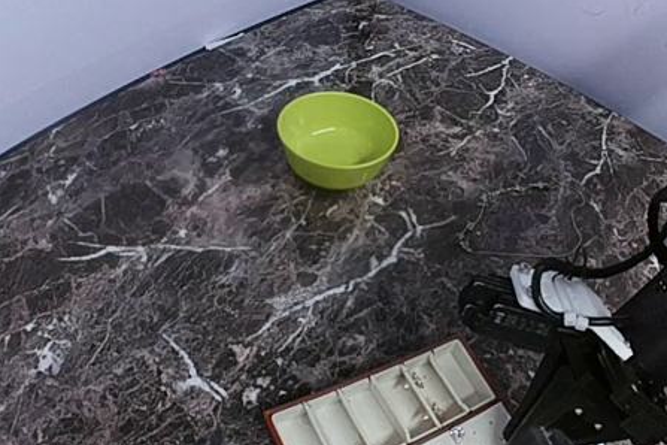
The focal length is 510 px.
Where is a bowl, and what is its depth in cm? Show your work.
Pixel: (339, 136)
Edges: (281, 140), (397, 140)
Size in the image = 397 - 281 = 116 px
True size: about 11.0 cm
Depth = focal length * true size / size in the image = 510 * 11.0 / 116 = 48.4 cm
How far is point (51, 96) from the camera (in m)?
0.502
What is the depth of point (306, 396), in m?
0.319
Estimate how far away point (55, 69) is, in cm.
49.2
